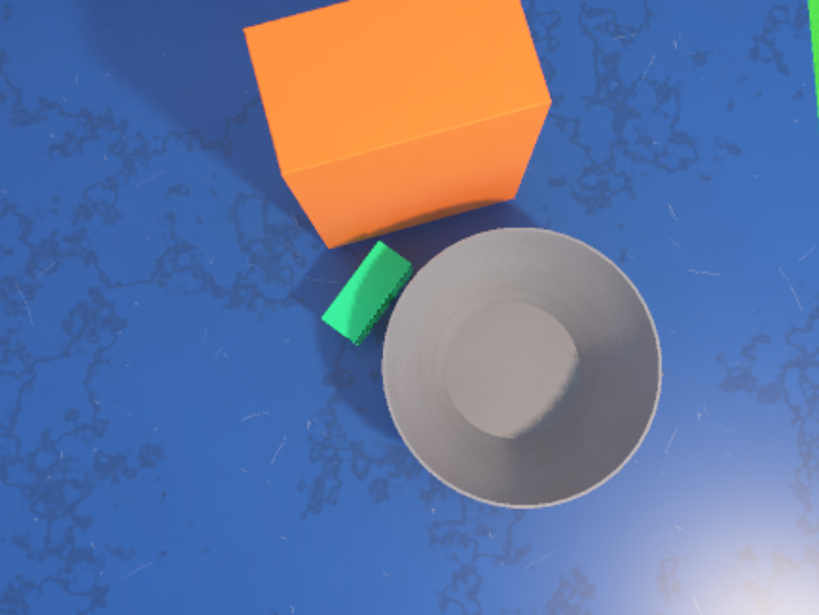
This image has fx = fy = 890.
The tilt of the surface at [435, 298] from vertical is 30 deg.
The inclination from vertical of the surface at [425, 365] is 32 deg.
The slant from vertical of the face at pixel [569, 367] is 88 deg.
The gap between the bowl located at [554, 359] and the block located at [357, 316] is 2.5 centimeters.
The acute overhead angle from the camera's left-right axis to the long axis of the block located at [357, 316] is 54 deg.
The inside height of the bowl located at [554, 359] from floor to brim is 7.3 centimeters.
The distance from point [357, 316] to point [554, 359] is 15.3 centimeters.
